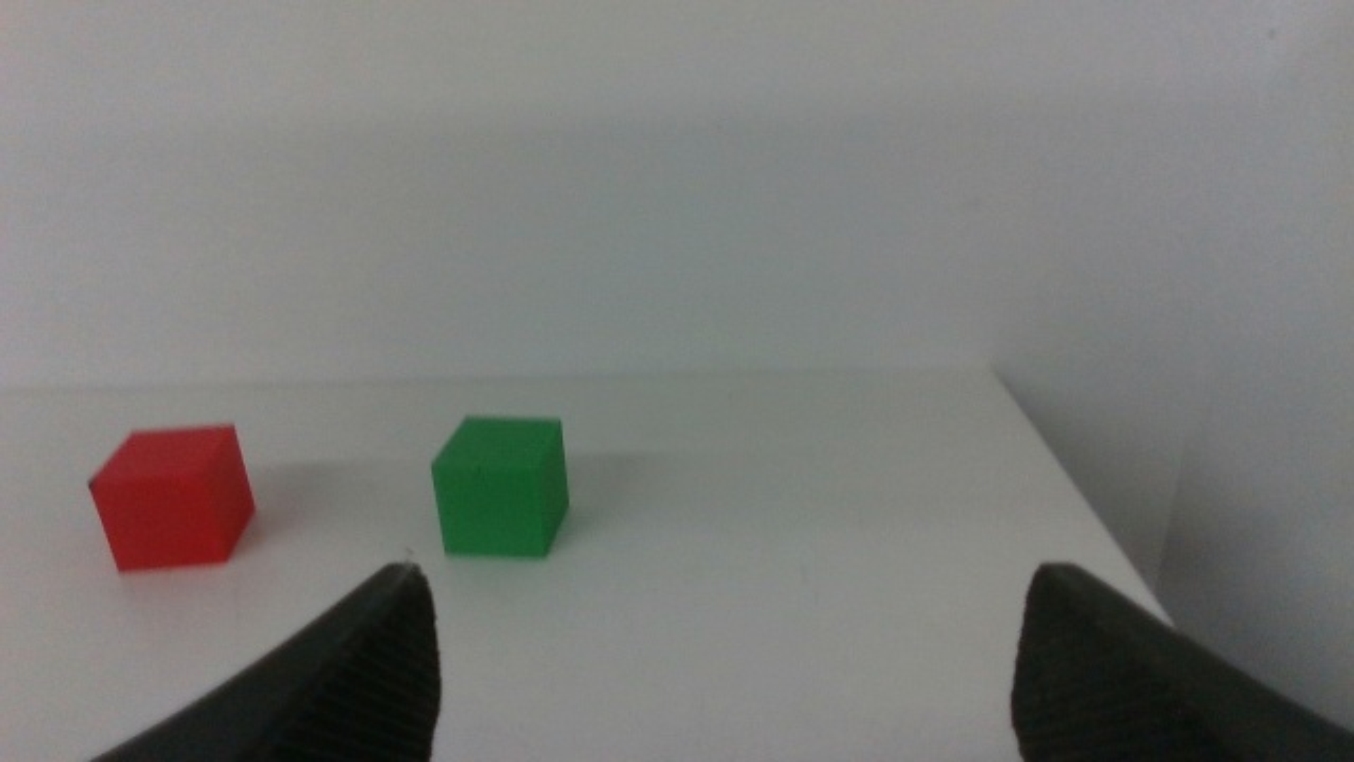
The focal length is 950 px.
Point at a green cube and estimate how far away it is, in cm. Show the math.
Location: (502, 485)
Opposite edges: (500, 418), (500, 557)
Size in the image = 557 - 418 = 139 px
Actual size ≈ 7.0 cm
Depth = focal length · actual size / size in the image = 950 · 7.0 / 139 = 47.8 cm
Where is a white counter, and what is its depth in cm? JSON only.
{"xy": [804, 532], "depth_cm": 47.3}
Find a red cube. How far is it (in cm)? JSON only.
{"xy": [172, 498], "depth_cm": 45.0}
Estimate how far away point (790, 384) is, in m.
0.634
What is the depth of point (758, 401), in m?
0.612
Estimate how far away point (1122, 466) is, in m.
0.691
